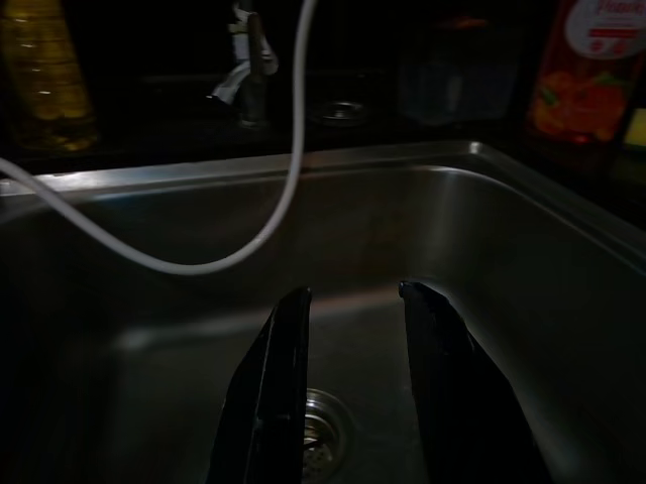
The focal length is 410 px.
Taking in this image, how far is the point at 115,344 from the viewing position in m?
0.444

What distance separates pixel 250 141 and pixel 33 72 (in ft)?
0.680

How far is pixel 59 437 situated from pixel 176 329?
0.141 meters

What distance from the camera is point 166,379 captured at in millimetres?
427

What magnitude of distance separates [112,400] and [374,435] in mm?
263

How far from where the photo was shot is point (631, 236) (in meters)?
0.300

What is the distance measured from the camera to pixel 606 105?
1.340 feet

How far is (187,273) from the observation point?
408 millimetres

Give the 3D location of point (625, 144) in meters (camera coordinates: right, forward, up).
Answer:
(0.311, 0.419, 0.092)

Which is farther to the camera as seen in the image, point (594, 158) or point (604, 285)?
point (594, 158)

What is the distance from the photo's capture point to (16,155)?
397 millimetres

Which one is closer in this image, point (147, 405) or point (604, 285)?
point (604, 285)

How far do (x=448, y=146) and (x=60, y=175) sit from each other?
40.5cm

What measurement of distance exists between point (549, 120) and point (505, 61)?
0.087m

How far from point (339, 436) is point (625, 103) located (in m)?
0.433

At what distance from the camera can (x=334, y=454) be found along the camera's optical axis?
37.0 cm

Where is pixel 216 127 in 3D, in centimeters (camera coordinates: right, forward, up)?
(-12.0, 45.7, 12.0)

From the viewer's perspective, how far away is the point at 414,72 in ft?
1.545

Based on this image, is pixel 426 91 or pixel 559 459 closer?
pixel 559 459

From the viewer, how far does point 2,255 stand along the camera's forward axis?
13.42 inches

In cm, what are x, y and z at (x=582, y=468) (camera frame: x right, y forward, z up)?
(21.0, 33.0, -19.0)
